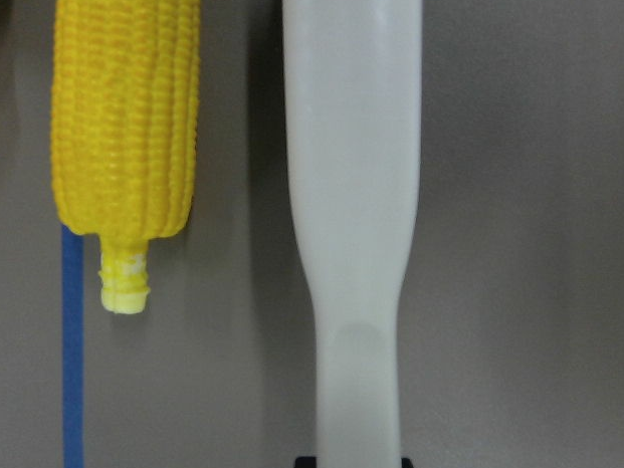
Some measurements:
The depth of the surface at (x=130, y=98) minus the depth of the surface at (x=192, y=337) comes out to -0.04 metres.
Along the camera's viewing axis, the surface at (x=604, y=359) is 0.20 metres out.
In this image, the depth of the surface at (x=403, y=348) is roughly 0.21 metres.
